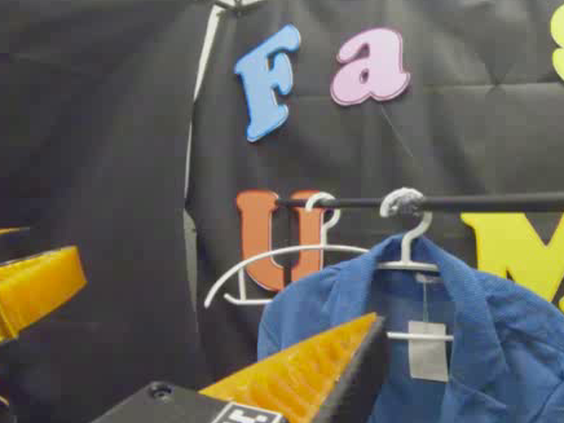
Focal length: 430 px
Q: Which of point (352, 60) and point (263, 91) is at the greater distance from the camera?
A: point (263, 91)
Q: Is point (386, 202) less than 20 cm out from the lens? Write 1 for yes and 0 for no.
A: 0
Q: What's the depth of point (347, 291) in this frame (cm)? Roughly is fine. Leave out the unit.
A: 43
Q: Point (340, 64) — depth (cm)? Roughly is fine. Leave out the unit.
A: 99
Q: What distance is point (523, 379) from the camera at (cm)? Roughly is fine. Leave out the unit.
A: 35
